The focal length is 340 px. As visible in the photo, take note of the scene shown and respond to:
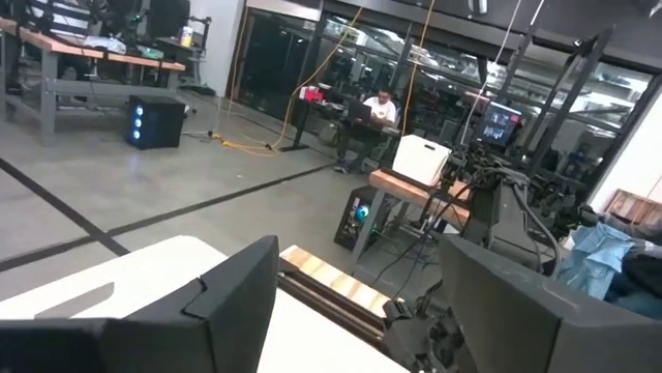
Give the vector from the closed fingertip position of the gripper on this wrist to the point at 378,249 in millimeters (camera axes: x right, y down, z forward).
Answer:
(349, 459, 2578)

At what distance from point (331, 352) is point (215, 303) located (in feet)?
1.227

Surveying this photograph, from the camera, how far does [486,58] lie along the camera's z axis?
13.729 ft

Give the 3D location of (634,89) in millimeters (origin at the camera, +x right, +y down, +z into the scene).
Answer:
(3357, -1110, 3686)

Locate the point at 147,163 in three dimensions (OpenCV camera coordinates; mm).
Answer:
(-1762, -249, 3155)

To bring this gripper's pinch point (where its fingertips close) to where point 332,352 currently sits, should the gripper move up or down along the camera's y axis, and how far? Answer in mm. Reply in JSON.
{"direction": "down", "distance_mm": 174}

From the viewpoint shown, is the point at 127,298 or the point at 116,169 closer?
the point at 127,298

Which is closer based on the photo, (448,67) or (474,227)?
(474,227)

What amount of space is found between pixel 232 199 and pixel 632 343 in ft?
10.127

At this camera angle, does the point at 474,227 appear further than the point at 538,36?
No

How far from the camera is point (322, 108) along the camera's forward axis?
469.8 cm

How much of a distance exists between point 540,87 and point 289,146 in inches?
129.90

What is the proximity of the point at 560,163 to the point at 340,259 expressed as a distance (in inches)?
132.86

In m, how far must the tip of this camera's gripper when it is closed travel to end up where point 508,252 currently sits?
0.382

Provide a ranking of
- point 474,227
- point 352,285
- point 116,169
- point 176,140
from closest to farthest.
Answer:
point 474,227 < point 352,285 < point 116,169 < point 176,140

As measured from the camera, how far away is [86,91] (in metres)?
3.129

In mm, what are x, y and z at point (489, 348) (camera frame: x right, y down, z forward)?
(37, 38, 79)

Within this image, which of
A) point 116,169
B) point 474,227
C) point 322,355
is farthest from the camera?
point 116,169

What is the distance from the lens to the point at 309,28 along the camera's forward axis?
4.923 metres

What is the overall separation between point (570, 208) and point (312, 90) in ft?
11.978

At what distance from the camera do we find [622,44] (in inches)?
142.78

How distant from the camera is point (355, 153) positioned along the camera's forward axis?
184.11 inches

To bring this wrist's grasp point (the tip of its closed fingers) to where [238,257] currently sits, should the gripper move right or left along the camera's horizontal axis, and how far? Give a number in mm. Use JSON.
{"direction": "left", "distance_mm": 35}

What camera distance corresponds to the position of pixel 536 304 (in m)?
0.063

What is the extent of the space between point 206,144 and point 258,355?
168.63 inches

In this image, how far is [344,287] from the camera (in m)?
0.863

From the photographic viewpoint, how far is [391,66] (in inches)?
181.89
